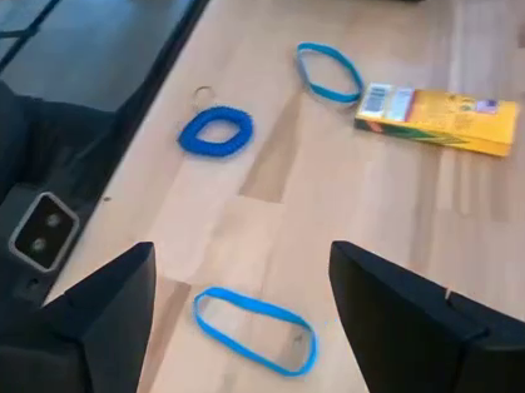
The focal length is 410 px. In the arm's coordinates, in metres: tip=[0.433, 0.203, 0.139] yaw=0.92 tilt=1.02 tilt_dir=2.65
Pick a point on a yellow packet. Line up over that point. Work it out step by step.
Yellow packet: at (436, 114)
Where the gripper would land: (296, 370)
Error right in the picture ≈ 0.113 m
Error up in the picture ≈ 0.151 m
Picture right, in the arm's axes = (cos(yaw), sin(yaw)) = (cos(0.92), sin(0.92)) = (0.606, 0.796)
Picture up, in the arm's axes = (-sin(yaw), cos(yaw)) = (-0.796, 0.606)
Move = error right × picture right + error up × picture up = 0.113 × (0.606, 0.796) + 0.151 × (-0.796, 0.606) = (-0.052, 0.181) m
Goal = tip + move = (0.433, 0.203) + (-0.052, 0.181) = (0.381, 0.384) m
Distance to move = √((-0.052)² + 0.181²) = 0.188 m
Lined up to begin with (within 0.02 m)? 0.188 ≥ 0.02, so no
